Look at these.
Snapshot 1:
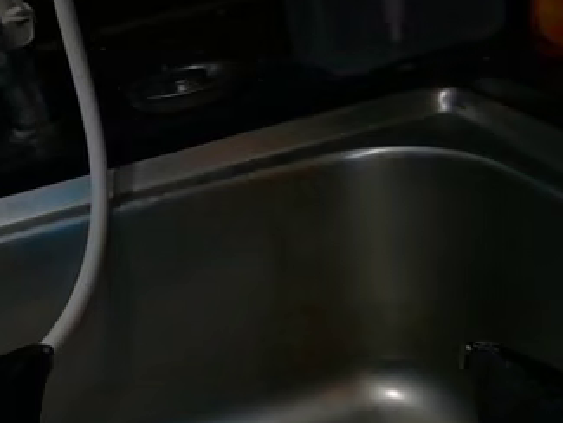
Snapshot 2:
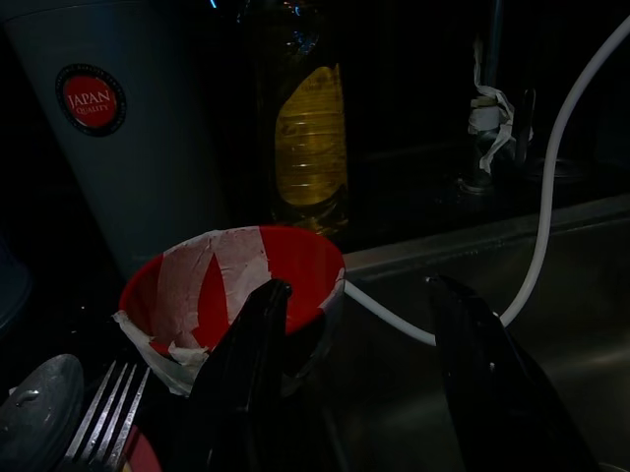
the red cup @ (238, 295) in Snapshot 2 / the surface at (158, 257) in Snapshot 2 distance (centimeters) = 6.4
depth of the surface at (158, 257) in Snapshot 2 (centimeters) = 26.2
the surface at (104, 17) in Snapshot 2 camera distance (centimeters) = 26.2
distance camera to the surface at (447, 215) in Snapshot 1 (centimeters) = 42.9
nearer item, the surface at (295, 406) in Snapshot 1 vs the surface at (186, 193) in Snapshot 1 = surface at (186, 193) in Snapshot 1
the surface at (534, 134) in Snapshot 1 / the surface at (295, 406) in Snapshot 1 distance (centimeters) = 24.6
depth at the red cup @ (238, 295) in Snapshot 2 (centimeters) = 29.7
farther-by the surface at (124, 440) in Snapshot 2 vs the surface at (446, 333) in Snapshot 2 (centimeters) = 9.3
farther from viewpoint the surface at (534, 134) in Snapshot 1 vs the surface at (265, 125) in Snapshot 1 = surface at (265, 125) in Snapshot 1
